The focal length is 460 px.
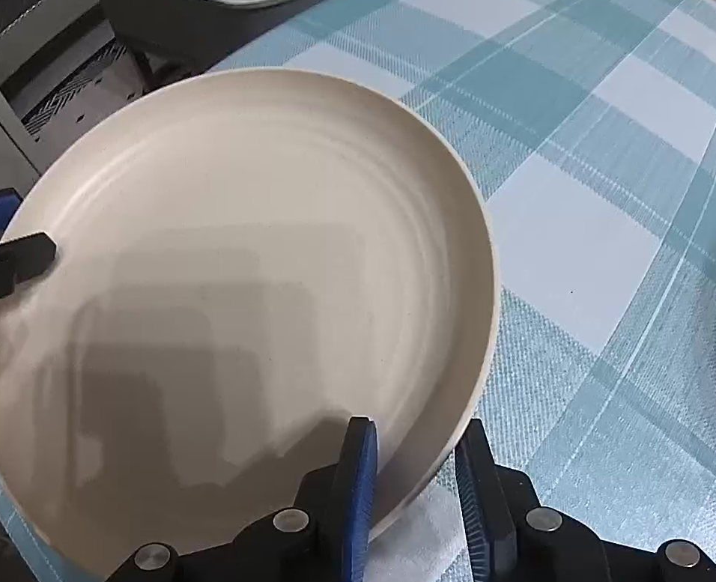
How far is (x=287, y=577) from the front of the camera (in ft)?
0.213

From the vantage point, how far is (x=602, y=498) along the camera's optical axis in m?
0.137

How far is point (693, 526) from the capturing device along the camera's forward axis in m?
0.126

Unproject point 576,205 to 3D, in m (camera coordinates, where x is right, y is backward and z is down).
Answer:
(0.099, -0.192, -0.041)

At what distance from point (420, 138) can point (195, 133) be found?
0.325 feet

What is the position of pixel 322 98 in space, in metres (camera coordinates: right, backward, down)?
(-0.016, -0.181, -0.080)

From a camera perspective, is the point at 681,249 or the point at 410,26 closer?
the point at 681,249

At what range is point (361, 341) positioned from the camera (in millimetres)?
154

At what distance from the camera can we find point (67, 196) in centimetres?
17.3

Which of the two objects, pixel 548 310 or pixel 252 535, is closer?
pixel 252 535

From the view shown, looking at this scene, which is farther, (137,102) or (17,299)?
(137,102)

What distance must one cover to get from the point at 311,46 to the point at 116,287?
0.186m

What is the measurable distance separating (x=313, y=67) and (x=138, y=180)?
124 mm

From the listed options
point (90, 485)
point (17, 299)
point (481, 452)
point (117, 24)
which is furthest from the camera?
point (117, 24)

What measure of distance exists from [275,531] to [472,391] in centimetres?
7.0

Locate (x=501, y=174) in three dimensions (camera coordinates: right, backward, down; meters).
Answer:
(0.065, -0.202, -0.055)

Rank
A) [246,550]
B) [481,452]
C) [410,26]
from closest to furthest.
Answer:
1. [246,550]
2. [481,452]
3. [410,26]

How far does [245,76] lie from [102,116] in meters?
1.006

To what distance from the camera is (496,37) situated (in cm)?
25.5

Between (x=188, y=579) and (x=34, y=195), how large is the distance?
173 millimetres

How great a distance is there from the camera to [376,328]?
15.5 centimetres

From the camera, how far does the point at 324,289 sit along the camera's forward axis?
0.163 metres

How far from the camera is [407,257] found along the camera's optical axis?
0.162 m
